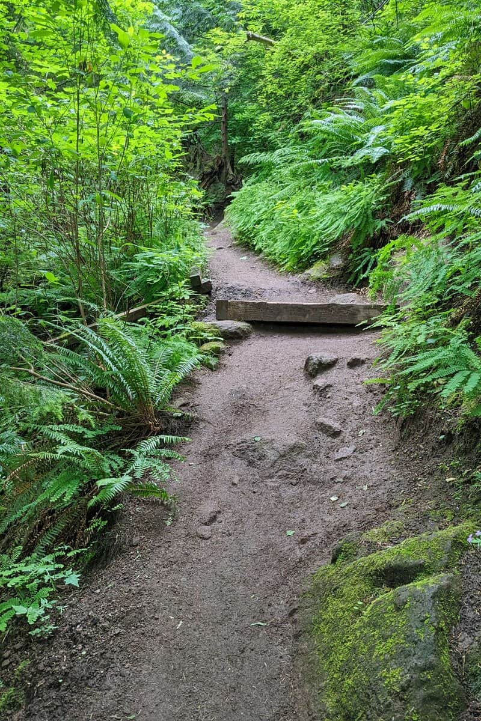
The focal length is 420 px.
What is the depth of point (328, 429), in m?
3.87
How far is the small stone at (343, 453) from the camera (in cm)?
354.9
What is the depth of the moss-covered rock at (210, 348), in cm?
567.0
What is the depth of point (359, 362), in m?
4.59
